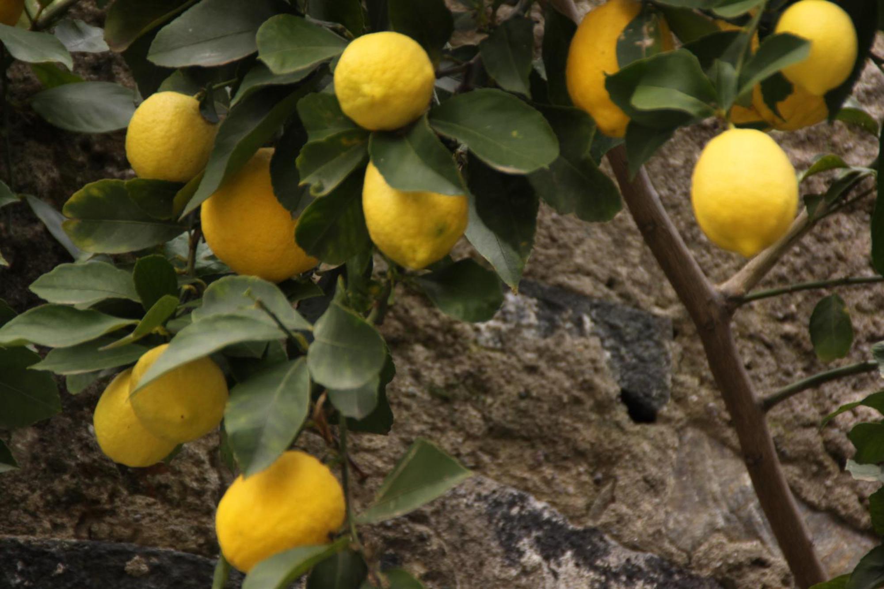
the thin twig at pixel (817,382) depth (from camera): 104.3 cm.
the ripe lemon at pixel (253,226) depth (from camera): 81.6 cm.
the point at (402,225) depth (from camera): 72.1 cm.
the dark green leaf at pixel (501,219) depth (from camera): 79.7 cm.
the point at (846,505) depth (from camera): 135.3 cm.
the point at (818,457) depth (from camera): 134.2 cm.
